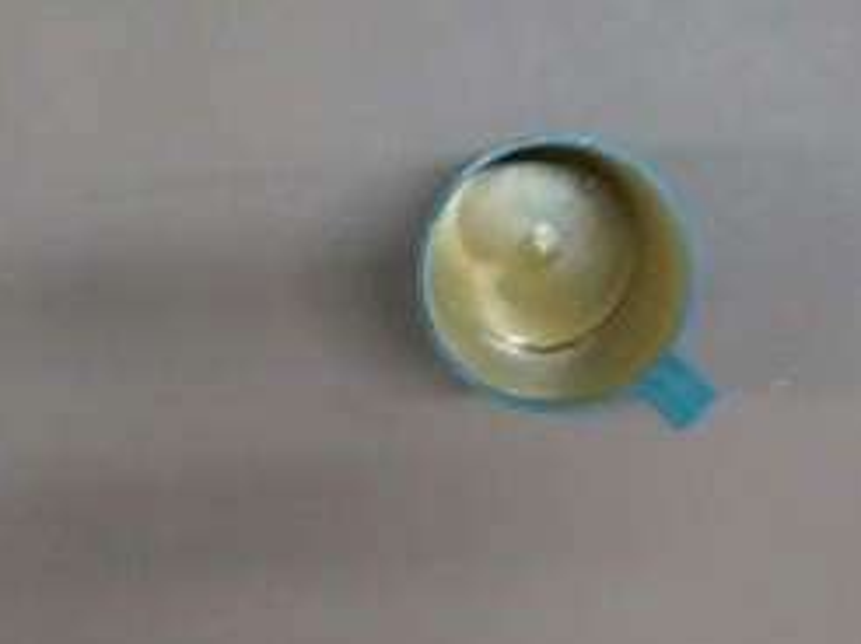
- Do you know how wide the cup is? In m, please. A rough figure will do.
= 0.09
